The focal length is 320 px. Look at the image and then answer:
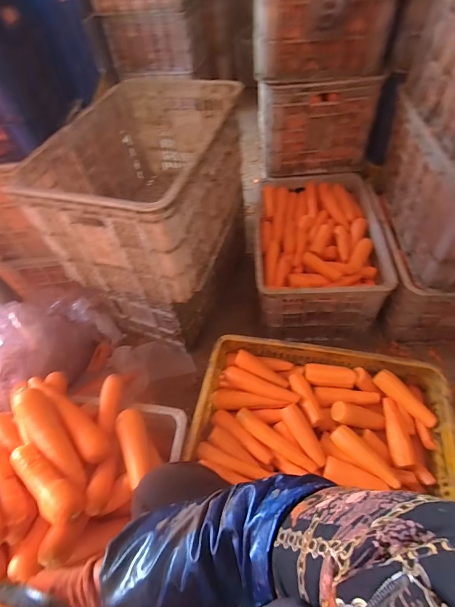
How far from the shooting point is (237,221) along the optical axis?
114.4 centimetres

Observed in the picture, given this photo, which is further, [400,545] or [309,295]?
[309,295]

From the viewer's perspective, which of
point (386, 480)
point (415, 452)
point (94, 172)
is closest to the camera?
point (386, 480)

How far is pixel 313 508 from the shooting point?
0.266 metres

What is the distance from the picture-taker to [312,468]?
2.184ft

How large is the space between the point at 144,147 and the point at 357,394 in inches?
37.94

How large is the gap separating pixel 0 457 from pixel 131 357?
0.420 m

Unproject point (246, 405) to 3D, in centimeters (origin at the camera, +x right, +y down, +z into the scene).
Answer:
(4.4, 23.9, 75.7)

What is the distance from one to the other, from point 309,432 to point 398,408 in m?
0.212

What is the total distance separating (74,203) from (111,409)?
420 mm

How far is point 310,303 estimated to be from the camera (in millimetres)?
945

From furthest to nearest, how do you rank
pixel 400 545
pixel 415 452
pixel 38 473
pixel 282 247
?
pixel 282 247 → pixel 415 452 → pixel 38 473 → pixel 400 545

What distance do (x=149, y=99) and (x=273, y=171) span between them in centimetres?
50.7

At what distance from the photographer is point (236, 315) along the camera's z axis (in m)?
1.147

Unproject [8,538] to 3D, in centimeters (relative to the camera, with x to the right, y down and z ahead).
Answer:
(-37.6, 40.4, 55.7)

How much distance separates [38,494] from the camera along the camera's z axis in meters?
0.542

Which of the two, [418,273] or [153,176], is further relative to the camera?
[153,176]

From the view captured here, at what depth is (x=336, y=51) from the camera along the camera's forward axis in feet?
3.017

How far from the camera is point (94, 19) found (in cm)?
187.7

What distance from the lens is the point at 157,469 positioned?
1.618ft

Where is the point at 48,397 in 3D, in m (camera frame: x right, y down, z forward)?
(-0.359, 0.188, 0.650)

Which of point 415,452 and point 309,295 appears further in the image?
point 309,295

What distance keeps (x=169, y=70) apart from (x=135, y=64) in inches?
8.52
